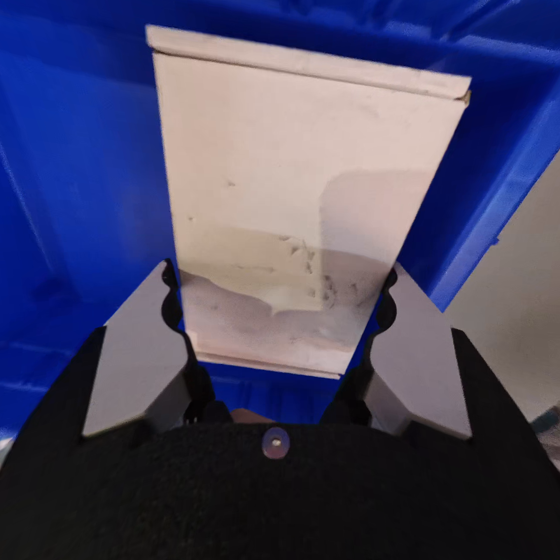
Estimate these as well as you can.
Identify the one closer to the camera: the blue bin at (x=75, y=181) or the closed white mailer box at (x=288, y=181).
The closed white mailer box.
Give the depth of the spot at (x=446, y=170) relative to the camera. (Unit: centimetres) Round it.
~12 centimetres.
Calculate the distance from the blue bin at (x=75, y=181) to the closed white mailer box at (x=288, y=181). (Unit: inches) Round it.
~6 inches.
